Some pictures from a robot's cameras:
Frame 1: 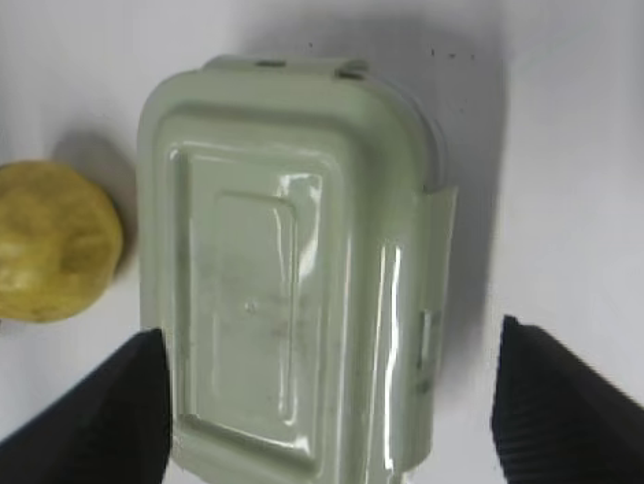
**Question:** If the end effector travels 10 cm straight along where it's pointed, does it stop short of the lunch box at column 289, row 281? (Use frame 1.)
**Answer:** no

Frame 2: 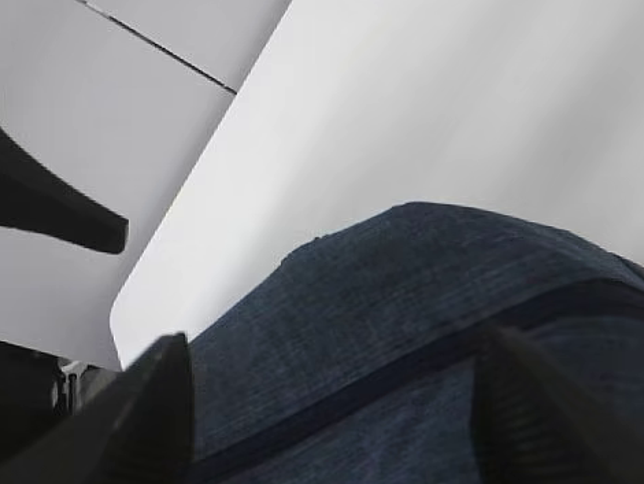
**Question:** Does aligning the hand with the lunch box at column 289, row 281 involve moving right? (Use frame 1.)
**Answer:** no

